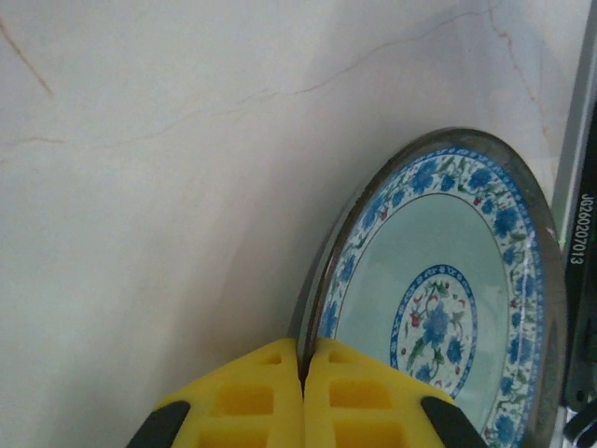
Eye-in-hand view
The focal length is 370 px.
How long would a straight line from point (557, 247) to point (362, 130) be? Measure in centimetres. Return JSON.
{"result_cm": 11.2}
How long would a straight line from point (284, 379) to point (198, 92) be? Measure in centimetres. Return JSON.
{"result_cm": 6.7}
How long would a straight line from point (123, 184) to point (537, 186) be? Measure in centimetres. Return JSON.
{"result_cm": 15.1}
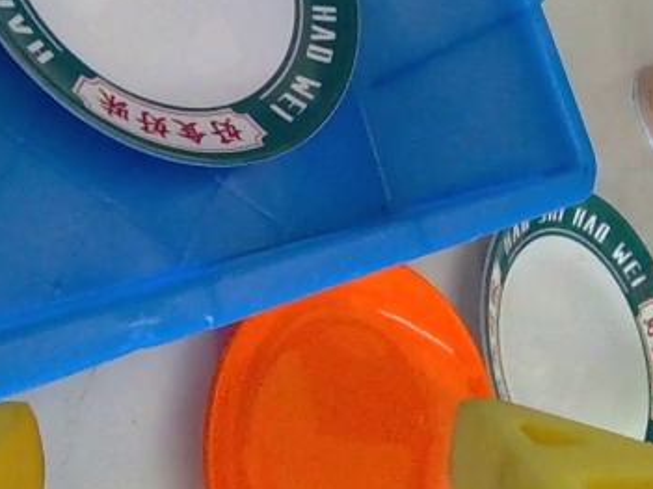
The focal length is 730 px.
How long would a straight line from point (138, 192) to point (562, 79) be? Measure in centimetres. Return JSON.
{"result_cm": 16.5}
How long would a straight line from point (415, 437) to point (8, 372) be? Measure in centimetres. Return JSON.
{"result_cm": 22.5}
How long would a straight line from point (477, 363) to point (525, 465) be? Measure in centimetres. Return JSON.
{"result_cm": 27.1}
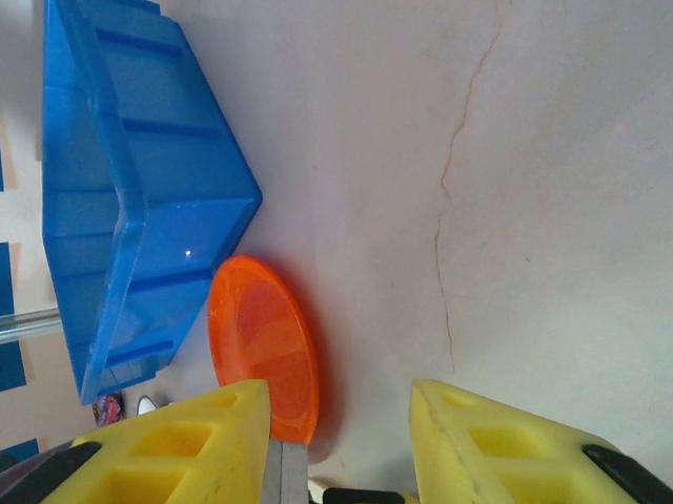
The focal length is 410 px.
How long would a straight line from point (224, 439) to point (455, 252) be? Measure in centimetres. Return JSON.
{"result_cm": 13.9}
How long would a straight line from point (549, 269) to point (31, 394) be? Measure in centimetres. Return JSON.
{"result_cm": 97.0}
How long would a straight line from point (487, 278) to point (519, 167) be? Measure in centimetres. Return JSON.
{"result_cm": 4.6}
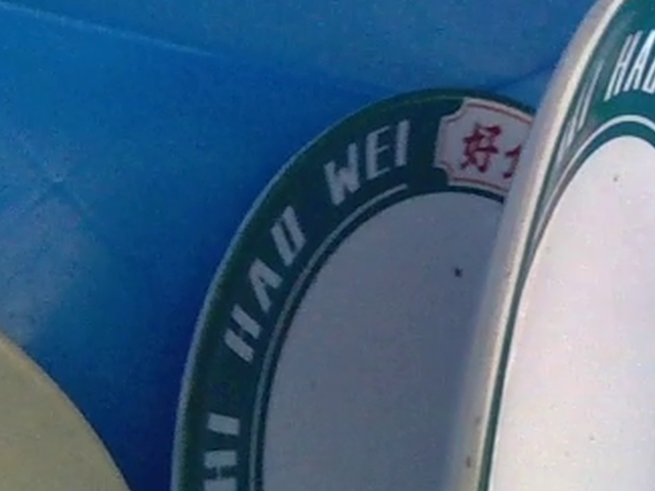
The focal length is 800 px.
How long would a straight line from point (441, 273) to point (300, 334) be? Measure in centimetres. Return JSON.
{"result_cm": 4.3}
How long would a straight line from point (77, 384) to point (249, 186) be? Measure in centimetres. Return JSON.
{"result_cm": 5.2}
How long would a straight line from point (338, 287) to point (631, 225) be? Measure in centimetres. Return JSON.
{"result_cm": 6.0}
